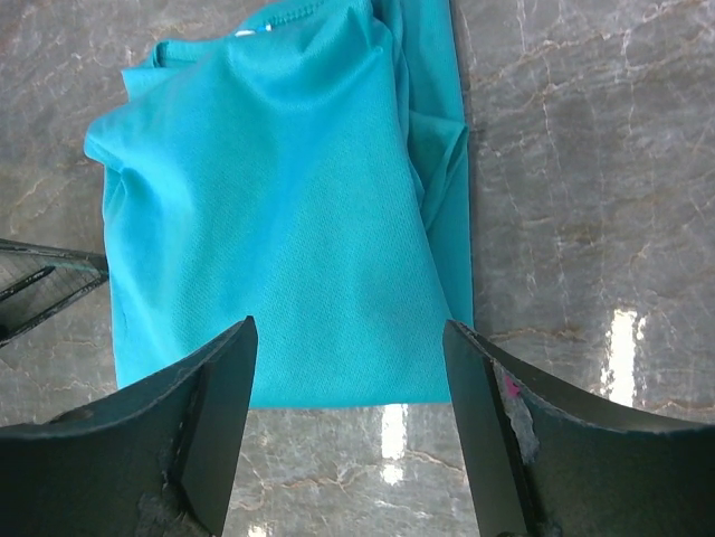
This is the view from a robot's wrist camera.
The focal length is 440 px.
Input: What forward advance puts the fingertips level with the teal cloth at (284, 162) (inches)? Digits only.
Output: 3.7
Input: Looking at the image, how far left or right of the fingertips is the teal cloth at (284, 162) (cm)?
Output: left 3.1
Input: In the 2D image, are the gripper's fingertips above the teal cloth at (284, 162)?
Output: no
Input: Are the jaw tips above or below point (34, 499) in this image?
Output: above
